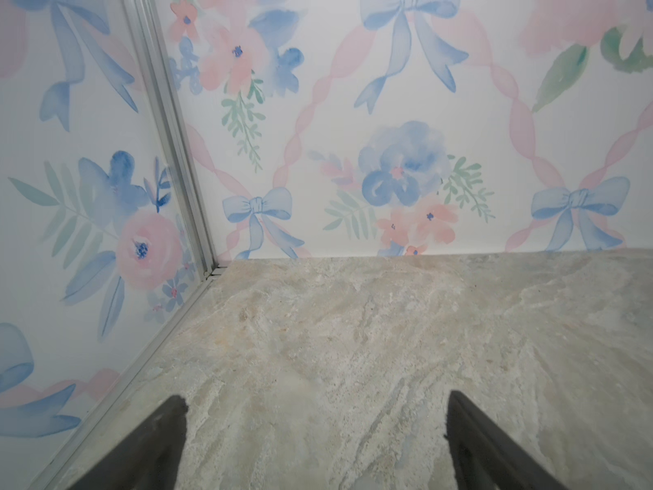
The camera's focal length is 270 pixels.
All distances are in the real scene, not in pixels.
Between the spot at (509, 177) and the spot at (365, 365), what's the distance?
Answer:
40.5cm
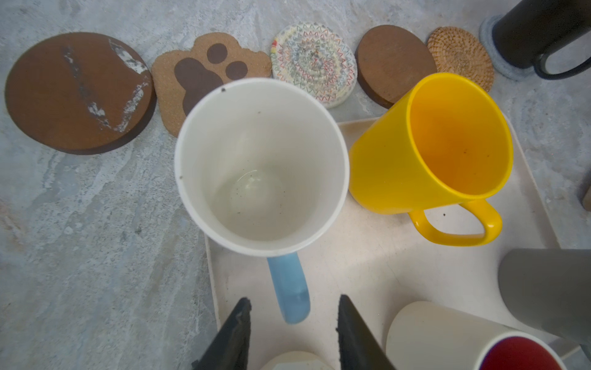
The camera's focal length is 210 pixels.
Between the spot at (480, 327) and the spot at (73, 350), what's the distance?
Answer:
29.0cm
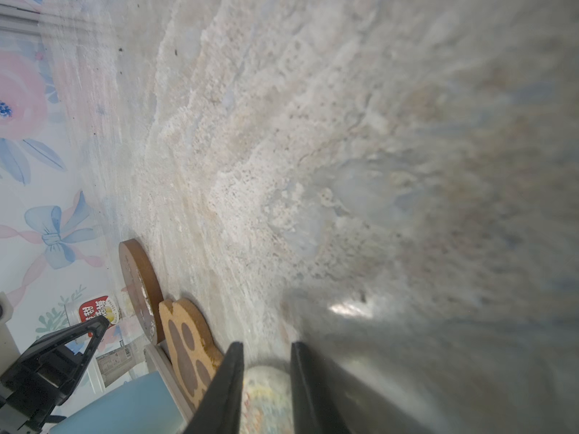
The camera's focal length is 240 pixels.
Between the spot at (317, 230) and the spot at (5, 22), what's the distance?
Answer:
67.1cm
